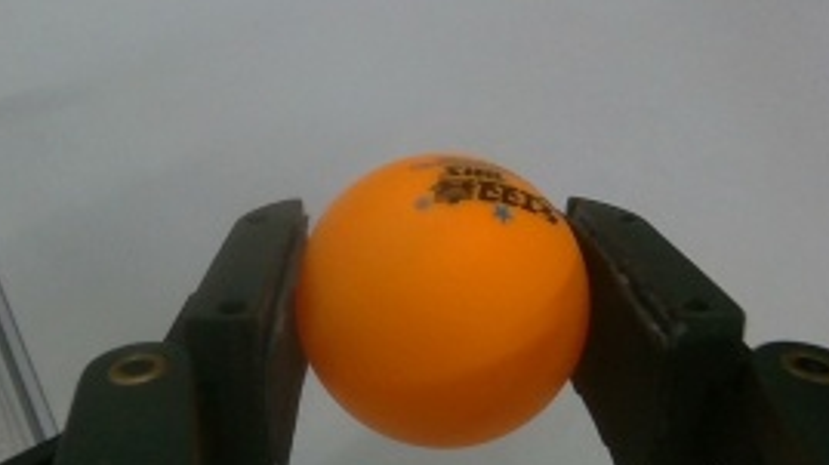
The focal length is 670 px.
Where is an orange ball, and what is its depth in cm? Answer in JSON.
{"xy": [445, 275], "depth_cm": 6.7}
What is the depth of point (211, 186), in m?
0.221
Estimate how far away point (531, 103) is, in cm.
28.0
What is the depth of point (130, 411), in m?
0.062
